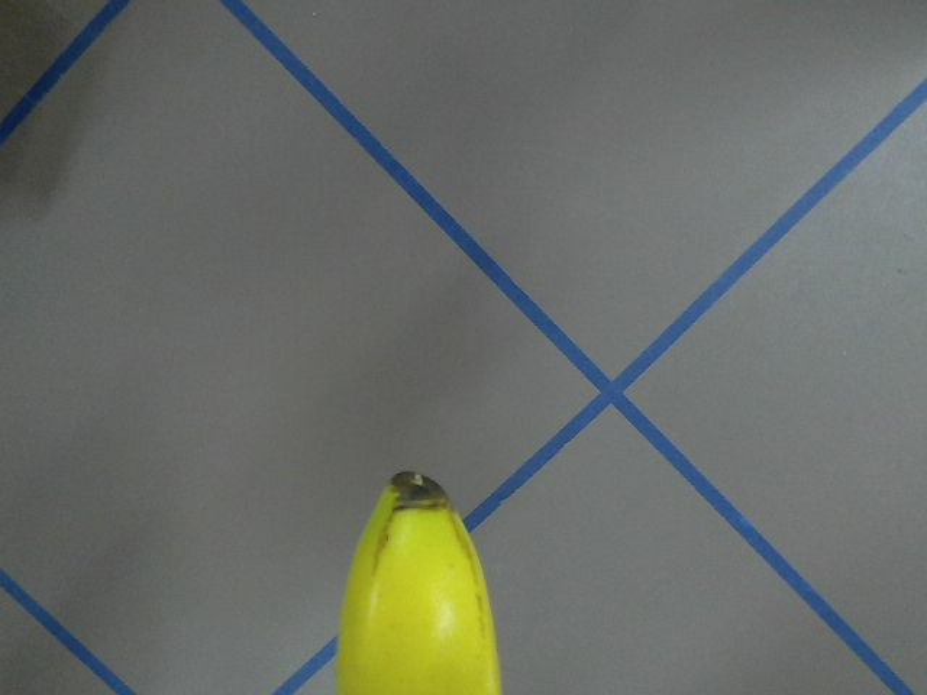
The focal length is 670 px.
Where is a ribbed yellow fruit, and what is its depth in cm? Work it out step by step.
Location: (416, 636)
Endpoints: (348, 583), (484, 583)
Apparent span = 484 - 348 = 136 px
Physical span ≈ 3.1 cm
Distance = focal length * physical span / apparent span = 670 * 3.1 / 136 = 15.3 cm
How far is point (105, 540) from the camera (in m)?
0.466
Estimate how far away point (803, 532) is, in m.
0.451
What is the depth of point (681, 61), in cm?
42.0
